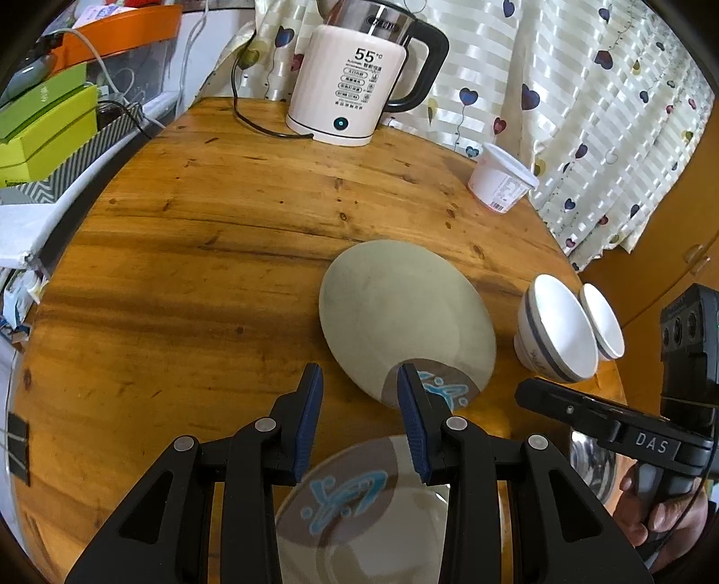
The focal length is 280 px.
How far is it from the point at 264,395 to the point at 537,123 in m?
0.704

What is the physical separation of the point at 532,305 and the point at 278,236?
0.222 metres

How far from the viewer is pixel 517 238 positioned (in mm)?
391

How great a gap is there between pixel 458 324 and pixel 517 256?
219mm

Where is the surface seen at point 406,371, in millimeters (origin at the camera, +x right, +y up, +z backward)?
(20, -29, -110)

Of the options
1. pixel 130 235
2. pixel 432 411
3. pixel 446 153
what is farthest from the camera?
pixel 446 153

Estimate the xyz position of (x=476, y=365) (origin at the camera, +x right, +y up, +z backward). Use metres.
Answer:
(0.093, -0.050, -0.197)

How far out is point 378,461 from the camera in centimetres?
13.2

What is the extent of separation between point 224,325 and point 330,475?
0.115 metres

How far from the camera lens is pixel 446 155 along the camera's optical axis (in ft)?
1.654

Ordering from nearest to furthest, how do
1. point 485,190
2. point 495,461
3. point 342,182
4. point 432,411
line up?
point 495,461 < point 432,411 < point 342,182 < point 485,190

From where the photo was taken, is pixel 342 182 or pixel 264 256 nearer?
pixel 264 256

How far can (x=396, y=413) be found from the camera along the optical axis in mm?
173

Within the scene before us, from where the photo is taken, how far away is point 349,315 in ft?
0.615

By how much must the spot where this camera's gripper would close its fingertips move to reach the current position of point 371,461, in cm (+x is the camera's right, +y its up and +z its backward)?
(0.8, -5.2, -0.1)

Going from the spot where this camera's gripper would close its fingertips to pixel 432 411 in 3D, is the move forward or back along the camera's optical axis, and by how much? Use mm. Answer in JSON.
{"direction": "back", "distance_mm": 46}

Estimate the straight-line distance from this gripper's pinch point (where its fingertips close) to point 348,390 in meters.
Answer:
0.048

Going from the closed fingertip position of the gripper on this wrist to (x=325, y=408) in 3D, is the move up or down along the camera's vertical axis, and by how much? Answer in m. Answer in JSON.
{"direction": "down", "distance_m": 0.032}

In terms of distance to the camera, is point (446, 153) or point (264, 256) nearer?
point (264, 256)

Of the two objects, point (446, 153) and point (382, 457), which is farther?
point (446, 153)

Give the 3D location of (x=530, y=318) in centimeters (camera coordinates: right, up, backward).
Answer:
(14.5, -1.5, -19.7)

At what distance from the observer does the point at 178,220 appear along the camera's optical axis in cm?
19.8

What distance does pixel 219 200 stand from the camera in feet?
0.739

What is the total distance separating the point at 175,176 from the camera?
0.742 feet

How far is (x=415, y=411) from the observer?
0.085 metres

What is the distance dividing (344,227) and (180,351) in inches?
7.07

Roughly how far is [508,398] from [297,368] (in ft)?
0.605
